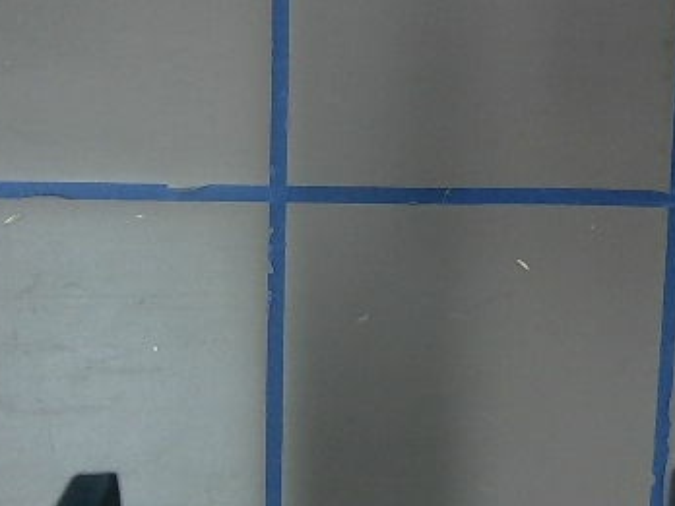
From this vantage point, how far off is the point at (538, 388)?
55.1 cm
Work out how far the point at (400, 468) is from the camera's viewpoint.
54.8 cm
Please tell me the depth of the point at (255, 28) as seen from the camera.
51.9 cm
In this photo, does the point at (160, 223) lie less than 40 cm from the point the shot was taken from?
No
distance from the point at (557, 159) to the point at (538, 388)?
13.8 cm
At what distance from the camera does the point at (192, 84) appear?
51.9 cm
